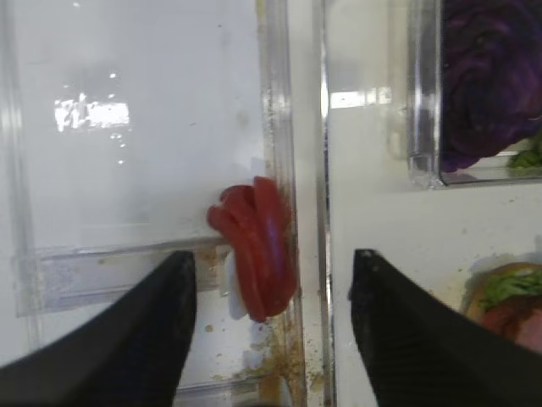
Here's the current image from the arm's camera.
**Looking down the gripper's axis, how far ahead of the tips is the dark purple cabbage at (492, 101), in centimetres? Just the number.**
16.0

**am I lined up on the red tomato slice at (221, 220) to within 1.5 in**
Nope

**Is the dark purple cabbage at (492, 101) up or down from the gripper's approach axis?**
up

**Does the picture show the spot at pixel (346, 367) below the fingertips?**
Yep

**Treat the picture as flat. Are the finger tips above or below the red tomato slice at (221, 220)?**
Below

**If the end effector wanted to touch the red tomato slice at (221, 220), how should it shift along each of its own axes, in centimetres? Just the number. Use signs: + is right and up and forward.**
-2.9, -3.9, 11.6

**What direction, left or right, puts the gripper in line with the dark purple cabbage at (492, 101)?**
right

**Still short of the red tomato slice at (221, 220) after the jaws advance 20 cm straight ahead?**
Nope

